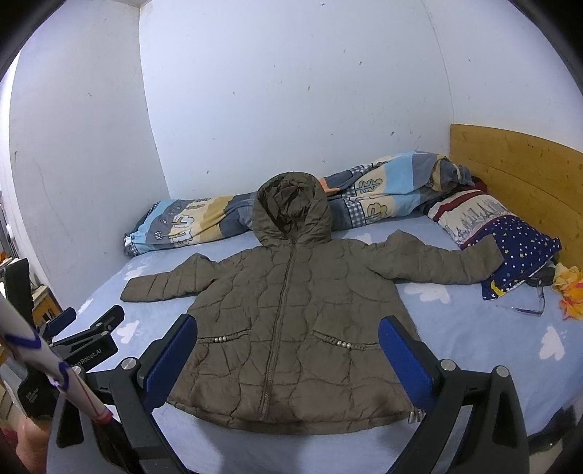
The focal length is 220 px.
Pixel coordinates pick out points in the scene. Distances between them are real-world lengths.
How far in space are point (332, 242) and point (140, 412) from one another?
0.722m

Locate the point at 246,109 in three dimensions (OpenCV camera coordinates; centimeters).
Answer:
(-23.9, -81.7, 110.0)

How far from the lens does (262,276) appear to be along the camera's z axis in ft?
2.022

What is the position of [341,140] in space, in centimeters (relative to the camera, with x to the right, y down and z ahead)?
(30.1, -62.4, 113.0)

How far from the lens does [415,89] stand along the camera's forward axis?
879 mm

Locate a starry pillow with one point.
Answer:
(517, 252)

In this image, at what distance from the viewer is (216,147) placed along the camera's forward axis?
1238 mm

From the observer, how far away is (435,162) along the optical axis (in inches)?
26.65

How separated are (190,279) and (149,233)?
54.2 cm

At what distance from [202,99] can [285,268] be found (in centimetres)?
119.1

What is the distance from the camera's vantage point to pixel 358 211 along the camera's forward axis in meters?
0.814

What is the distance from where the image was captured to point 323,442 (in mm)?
242

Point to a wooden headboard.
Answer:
(517, 175)

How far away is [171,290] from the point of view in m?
0.642

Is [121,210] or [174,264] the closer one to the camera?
[174,264]

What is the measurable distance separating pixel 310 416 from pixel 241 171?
1.308 metres

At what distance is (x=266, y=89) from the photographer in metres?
1.025

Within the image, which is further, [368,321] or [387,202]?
[387,202]

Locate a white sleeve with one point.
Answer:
(47,361)
